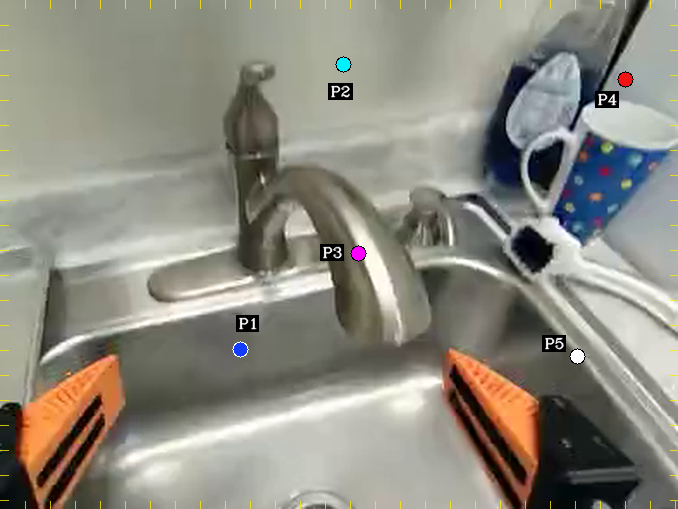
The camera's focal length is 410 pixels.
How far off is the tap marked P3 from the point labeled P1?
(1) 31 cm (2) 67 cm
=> 1
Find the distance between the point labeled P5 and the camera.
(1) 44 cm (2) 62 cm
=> 1
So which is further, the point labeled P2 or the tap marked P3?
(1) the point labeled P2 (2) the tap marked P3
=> 1
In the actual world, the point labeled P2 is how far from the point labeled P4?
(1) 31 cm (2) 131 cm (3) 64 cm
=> 1
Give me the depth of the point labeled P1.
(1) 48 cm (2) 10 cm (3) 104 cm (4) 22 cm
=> 1
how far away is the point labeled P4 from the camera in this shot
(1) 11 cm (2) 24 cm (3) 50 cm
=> 3
